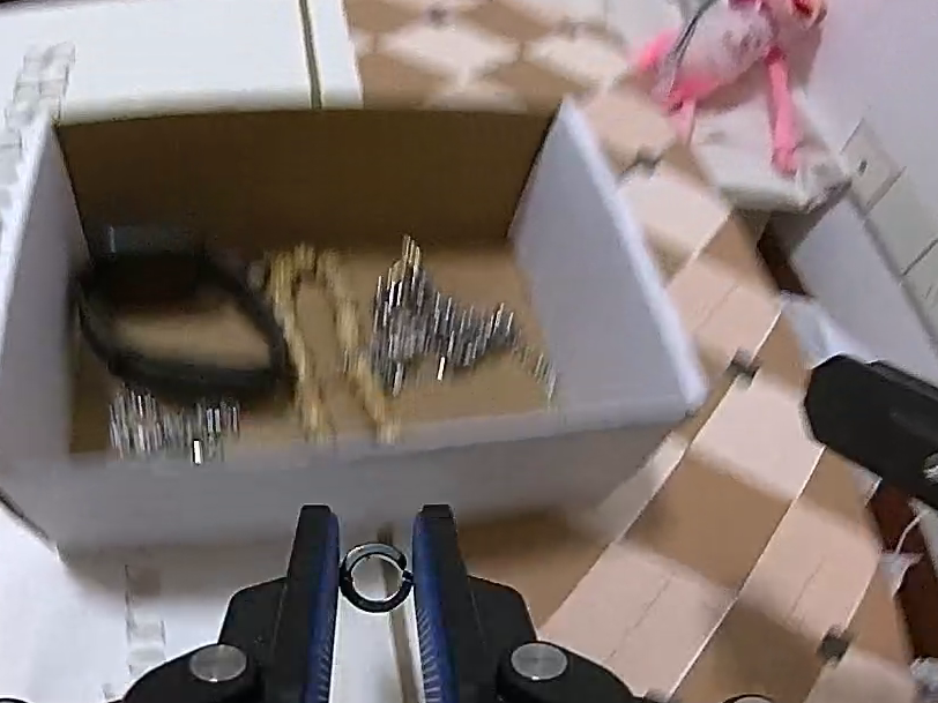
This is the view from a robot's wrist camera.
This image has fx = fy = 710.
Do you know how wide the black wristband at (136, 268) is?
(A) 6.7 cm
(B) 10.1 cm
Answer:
(A)
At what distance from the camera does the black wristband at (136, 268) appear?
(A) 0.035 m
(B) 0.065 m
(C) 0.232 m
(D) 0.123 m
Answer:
(C)
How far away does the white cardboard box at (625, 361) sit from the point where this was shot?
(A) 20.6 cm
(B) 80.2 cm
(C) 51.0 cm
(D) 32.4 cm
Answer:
(A)
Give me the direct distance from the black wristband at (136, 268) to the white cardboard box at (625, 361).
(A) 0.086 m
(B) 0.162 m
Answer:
(B)
